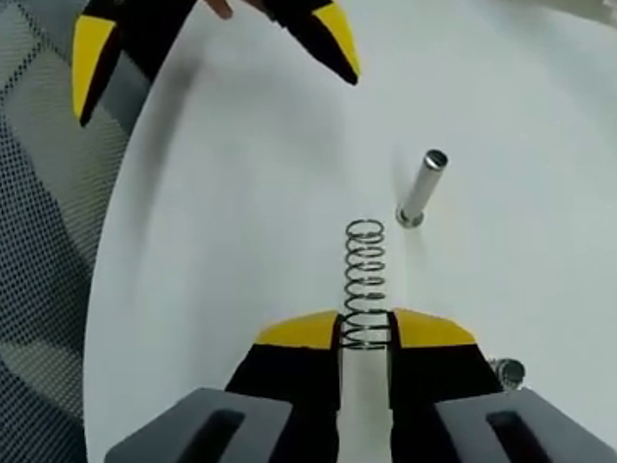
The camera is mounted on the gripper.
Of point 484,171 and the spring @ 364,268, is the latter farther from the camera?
No.
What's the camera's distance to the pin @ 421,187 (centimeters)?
The camera sees the pin @ 421,187 at a depth of 17.0 cm.
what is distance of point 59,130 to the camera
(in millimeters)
From where the picture was taken, point 59,130 is about 191 mm away.
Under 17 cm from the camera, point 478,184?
No.
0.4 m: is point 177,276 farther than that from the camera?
No.
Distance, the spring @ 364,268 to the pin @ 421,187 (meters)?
The distance of the spring @ 364,268 from the pin @ 421,187 is about 0.054 m.
